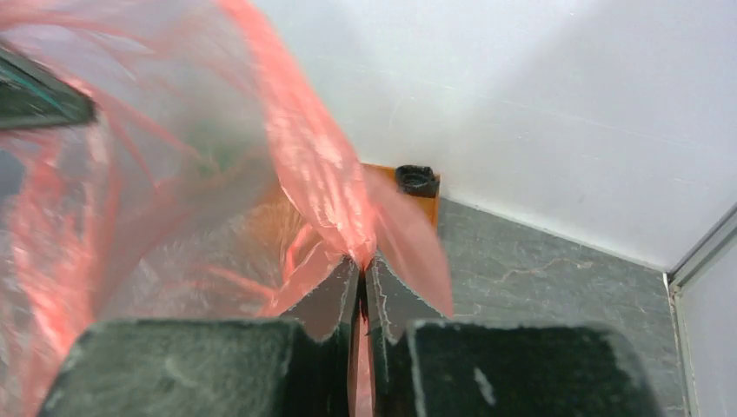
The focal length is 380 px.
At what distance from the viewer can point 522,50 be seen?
2.044 feet

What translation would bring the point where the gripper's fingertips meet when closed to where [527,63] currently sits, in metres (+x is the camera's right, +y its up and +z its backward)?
(0.274, 0.263, -0.481)

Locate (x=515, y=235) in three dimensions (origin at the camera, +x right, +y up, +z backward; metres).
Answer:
(0.301, -0.052, -0.756)

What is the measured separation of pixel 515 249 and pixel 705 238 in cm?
31.8

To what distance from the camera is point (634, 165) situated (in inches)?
25.40

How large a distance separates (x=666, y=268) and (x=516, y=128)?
39.5 centimetres

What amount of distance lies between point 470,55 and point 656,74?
282 mm

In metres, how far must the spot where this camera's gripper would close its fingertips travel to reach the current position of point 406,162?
0.726

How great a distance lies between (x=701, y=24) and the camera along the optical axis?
50.8cm

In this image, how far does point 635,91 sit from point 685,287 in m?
0.381

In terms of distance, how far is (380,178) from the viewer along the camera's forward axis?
32.28 inches

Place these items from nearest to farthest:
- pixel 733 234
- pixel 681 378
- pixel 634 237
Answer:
1. pixel 681 378
2. pixel 733 234
3. pixel 634 237

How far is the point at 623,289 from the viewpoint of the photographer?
0.667m

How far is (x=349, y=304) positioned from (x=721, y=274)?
0.792m

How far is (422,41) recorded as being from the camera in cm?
68.8

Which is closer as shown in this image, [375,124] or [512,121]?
[512,121]

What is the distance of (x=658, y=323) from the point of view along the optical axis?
0.618 m

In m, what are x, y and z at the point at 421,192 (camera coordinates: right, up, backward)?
(0.108, 0.035, -0.749)

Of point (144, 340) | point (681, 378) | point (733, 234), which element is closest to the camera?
point (144, 340)

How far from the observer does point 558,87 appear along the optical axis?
2.069 feet

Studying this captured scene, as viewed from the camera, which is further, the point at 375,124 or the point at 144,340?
the point at 375,124

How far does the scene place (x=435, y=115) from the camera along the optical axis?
0.760 meters

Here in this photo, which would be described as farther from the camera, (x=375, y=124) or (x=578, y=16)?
(x=375, y=124)

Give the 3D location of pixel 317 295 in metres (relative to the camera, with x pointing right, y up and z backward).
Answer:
(-0.012, -0.021, -0.092)

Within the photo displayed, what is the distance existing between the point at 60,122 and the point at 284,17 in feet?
2.286

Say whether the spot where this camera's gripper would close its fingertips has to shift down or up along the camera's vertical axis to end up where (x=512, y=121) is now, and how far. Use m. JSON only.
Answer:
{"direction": "up", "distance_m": 0.182}

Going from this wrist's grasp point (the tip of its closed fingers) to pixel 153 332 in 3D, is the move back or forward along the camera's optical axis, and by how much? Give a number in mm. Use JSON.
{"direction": "back", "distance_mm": 117}
